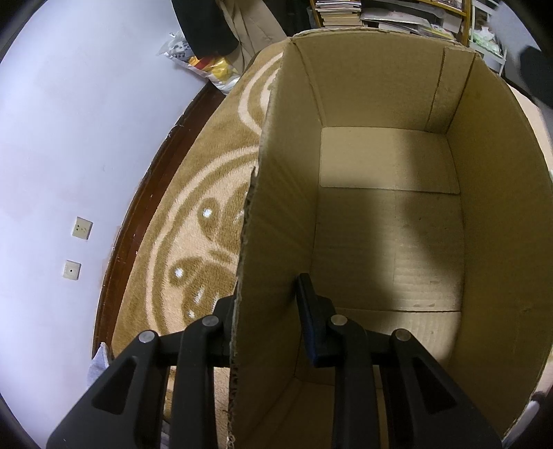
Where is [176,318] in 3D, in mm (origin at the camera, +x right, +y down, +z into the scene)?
(-111, 107, 208)

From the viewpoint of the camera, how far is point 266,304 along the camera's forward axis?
0.09 metres

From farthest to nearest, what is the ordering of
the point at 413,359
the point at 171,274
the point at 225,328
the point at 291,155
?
the point at 171,274 > the point at 291,155 > the point at 225,328 > the point at 413,359

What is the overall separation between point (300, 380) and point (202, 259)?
0.15 m

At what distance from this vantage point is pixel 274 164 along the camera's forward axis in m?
0.09

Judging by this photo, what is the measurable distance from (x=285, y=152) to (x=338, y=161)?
0.317ft

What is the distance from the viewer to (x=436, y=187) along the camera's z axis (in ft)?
0.47

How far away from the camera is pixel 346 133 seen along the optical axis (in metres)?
0.18

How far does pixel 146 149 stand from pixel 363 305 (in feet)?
3.45

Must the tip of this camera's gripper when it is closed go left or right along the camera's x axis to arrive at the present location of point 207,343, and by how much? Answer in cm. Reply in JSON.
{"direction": "left", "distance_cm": 2.3}

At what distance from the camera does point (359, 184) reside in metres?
0.17

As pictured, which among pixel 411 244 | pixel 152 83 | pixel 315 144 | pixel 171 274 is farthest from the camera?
pixel 152 83

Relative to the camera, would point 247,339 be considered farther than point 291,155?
No

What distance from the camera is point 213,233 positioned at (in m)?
0.22

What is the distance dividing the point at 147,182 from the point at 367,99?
1017 millimetres

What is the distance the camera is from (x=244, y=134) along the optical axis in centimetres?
25.5

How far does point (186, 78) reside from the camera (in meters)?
0.82

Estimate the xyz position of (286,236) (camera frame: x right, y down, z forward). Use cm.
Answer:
(0.6, 0.5, 10.5)

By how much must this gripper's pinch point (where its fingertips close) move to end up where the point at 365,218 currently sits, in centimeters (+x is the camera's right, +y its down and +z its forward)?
(7.2, -4.0, 2.5)

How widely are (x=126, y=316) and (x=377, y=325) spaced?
318 mm

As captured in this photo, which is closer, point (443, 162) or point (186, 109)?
point (443, 162)

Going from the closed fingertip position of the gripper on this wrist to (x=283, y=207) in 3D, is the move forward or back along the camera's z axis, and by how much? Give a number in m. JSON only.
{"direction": "back", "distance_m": 0.032}

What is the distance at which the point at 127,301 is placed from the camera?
0.24 metres

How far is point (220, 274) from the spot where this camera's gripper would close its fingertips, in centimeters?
9.2

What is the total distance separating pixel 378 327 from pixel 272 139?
0.467ft

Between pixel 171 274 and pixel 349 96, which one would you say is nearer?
pixel 349 96

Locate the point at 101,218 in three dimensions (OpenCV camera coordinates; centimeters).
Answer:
(-77.7, -3.1, 72.9)
